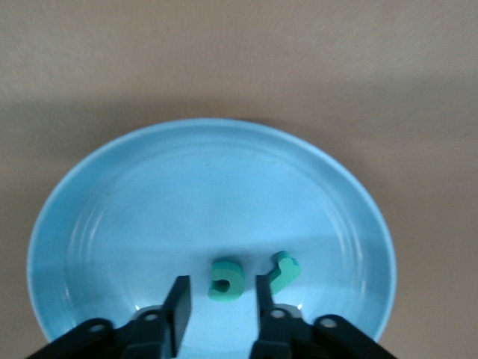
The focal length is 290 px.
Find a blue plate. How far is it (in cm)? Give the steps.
Pixel: (149, 194)
Edges: (30, 238), (390, 238)
Apparent size = 390 − 30 = 360 px
Real size ≈ 18.0 cm
Distance from the camera = focal length × real size / apparent size = 290 × 18.0 / 360 = 14.5 cm
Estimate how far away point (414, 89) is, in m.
0.149
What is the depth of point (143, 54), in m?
0.141
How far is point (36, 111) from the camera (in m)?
0.148
